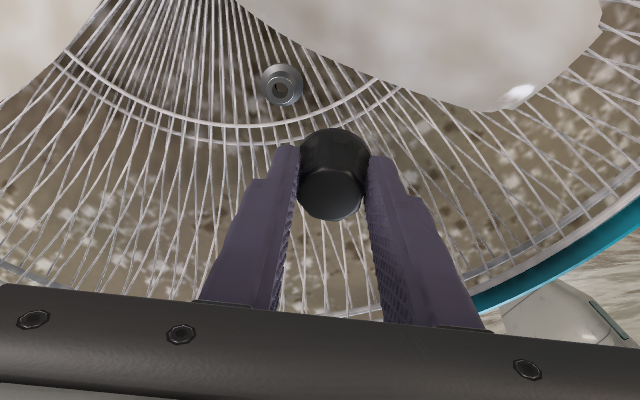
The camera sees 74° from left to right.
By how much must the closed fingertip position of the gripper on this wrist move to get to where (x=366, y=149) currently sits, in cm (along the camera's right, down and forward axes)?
(1.7, -1.2, 0.3)

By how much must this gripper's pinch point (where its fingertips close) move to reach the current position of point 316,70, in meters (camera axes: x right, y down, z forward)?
(-0.008, -0.061, 0.034)

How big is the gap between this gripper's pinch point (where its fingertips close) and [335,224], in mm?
104

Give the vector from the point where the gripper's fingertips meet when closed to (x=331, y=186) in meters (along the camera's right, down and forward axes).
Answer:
(-0.001, 0.007, -0.014)

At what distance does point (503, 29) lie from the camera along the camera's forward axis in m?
0.175

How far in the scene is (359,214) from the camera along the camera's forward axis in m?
0.303

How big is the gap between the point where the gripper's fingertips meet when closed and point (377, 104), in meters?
0.064

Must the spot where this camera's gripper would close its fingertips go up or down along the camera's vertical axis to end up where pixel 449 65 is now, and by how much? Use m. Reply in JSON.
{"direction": "up", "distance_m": 0.048}

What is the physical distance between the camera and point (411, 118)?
10.49 inches

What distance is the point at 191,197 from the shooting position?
29.2 centimetres

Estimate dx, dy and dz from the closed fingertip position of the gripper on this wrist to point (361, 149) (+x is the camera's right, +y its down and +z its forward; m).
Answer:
(0.014, -0.012, 0.001)

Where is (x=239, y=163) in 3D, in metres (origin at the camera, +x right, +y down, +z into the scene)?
(-0.051, -0.023, 0.270)

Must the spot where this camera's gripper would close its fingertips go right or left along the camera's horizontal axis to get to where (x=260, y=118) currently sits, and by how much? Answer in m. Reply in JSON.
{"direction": "left", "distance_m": 0.041}

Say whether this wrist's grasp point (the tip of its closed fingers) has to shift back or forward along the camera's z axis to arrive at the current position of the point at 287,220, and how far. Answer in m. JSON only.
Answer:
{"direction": "back", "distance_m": 0.065}

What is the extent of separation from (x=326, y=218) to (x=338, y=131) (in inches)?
1.68

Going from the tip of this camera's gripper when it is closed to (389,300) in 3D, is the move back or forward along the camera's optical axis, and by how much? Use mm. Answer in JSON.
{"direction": "back", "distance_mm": 83}

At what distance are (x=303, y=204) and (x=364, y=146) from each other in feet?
0.137

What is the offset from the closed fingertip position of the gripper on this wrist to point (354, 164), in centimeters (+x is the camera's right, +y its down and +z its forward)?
(1.0, -0.4, -1.1)

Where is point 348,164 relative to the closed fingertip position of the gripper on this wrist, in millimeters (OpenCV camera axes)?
(7, -3, -14)

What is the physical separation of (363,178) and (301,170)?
0.029 m
